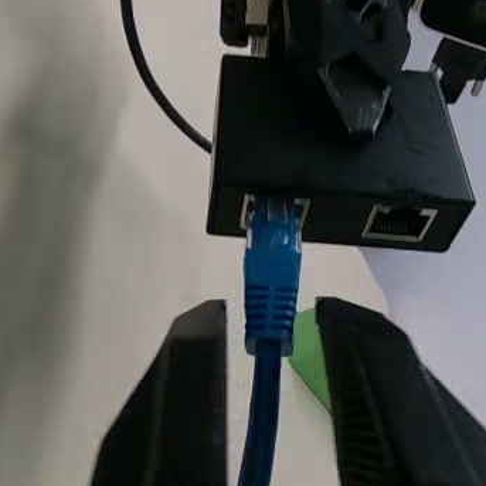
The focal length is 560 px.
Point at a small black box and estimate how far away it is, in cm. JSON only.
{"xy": [396, 191], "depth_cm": 11.1}
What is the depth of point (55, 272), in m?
0.201
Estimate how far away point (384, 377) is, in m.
0.071
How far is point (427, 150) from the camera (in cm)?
11.7
